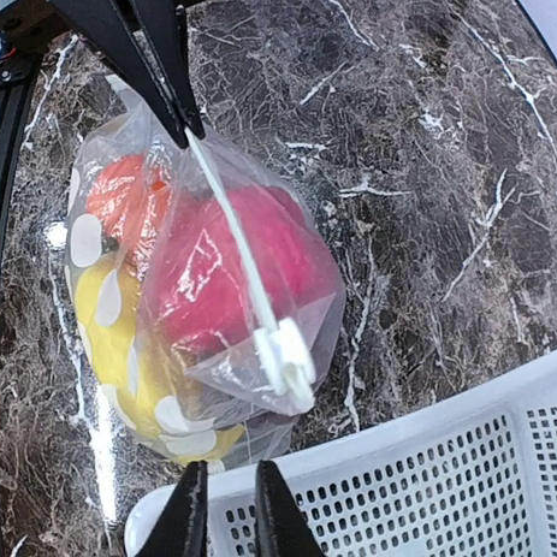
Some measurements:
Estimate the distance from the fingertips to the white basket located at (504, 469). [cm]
I estimate 32.2 centimetres.
